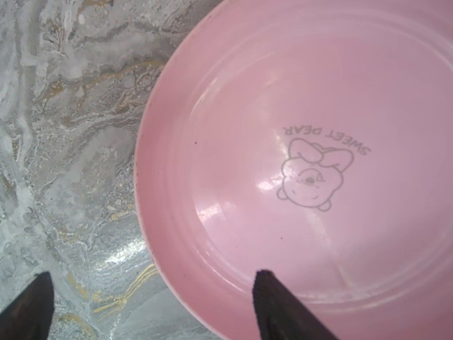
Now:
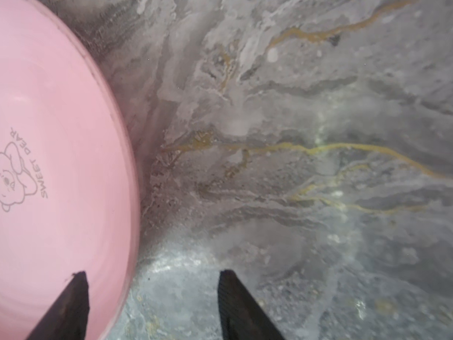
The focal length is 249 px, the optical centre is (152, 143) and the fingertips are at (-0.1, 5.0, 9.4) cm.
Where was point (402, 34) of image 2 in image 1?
out of view
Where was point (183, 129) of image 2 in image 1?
[43, 83]
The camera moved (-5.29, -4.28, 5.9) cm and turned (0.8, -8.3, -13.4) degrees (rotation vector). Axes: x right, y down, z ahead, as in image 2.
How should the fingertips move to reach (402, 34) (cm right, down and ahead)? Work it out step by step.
Match in image 1: out of view, so can't triangulate
Depth ≈ 8.7 cm
Right of the camera ≈ 8.8 cm
Down from the camera ≈ -3.6 cm
Offset = (right, down, depth) - fingertips = (8.8, -3.6, 8.7) - (-0.1, 5.0, 9.4) = (8.9, -8.6, -0.7) cm
Is that point where the fingertips would close? no
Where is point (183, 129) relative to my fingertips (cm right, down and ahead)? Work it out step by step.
Match in image 1: (43, 83)
Lens distortion: small
With the camera's turn undone = (43, 83) rotated by (-0.8, 8.3, 13.4) degrees = (99, 71)
Parallax in x = 99 - 183 = -84 px
Pixels from centre = 99 - 152 = -53 px
Depth = (focal length · move right - pixels from centre · move ahead) / parallax = (249 · (-5.29) - (-53) · 5.9) / (-84) = (-1317.21 - (-312.7)) / (-84) = -1004.51 / (-84) = 12.0 cm
Right of the camera = (x - centre x) · depth / focal length = (183 - 152) · 12.0 / 249 = 1.5 cm
Down from the camera = (y - centre y) · depth / focal length = (129 - 143) · 12.0 / 249 = -0.7 cm
Offset = (right, down, depth) - fingertips = (1.5, -0.7, 12.0) - (-0.1, 5.0, 9.4) = (1.6, -5.7, 2.6) cm
Is that point where the fingertips would close? no
